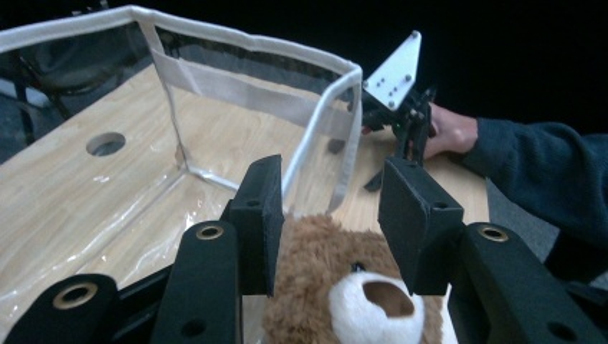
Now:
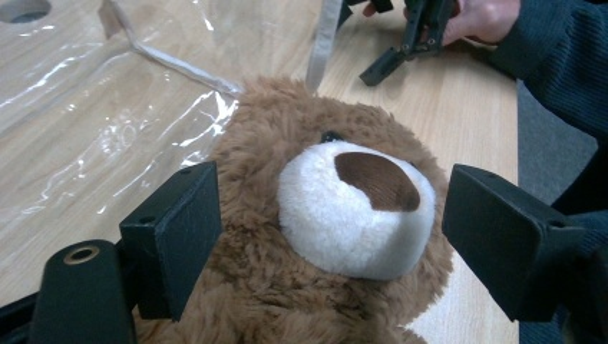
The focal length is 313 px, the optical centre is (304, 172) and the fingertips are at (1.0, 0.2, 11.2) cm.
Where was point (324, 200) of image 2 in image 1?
[359, 313]
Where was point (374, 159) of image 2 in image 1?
[386, 286]
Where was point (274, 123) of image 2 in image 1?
[319, 255]
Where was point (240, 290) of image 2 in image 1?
out of view
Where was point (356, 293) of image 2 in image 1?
out of view
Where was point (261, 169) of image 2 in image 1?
[317, 291]
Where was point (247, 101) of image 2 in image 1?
[297, 235]
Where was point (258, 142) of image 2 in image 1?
[312, 271]
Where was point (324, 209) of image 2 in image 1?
[360, 319]
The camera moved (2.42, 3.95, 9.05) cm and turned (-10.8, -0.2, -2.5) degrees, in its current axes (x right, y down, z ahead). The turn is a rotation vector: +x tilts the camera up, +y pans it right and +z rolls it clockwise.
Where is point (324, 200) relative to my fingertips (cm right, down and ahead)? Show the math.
In image 1: (359, 313)
Lens distortion: small
Without the rotation = (359, 313) rotated by (10.8, 0.2, 2.5) degrees = (352, 249)
Parallax in y = 249 - 200 = 49 px
Pixels from centre = 249 - 172 = 77 px
Depth = (focal length · move down - pixels from centre · move ahead) / parallax = (313 · 3.95 - 77 · 9.05) / 49 = (1236.35 - 696.85) / 49 = 539.5 / 49 = 11.0 cm
Right of the camera = (x - centre x) · depth / focal length = (324 - 304) · 11.0 / 313 = 0.7 cm
Down from the camera = (y - centre y) · depth / focal length = (200 - 172) · 11.0 / 313 = 1.0 cm
From the fingertips = (right, down, depth) - fingertips = (0.7, 1.0, 11.0) - (1.0, 0.2, 11.2) = (-0.3, 0.8, -0.2) cm
Between the fingers? yes
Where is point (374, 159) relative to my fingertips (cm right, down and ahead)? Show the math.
In image 1: (386, 286)
Lens distortion: small
Without the rotation = (386, 286) rotated by (10.8, 0.2, 2.5) degrees = (380, 226)
Parallax in y = 226 - 159 = 67 px
Pixels from centre = 226 - 172 = 54 px
Depth = (focal length · move down - pixels from centre · move ahead) / parallax = (313 · 3.95 - 54 · 9.05) / 67 = (1236.35 - 488.7) / 67 = 747.65 / 67 = 11.2 cm
Right of the camera = (x - centre x) · depth / focal length = (374 - 304) · 11.2 / 313 = 2.5 cm
Down from the camera = (y - centre y) · depth / focal length = (159 - 172) · 11.2 / 313 = -0.5 cm
From the fingertips = (right, down, depth) - fingertips = (2.5, -0.5, 11.2) - (1.0, 0.2, 11.2) = (1.5, -0.7, 0.0) cm
Between the fingers? yes
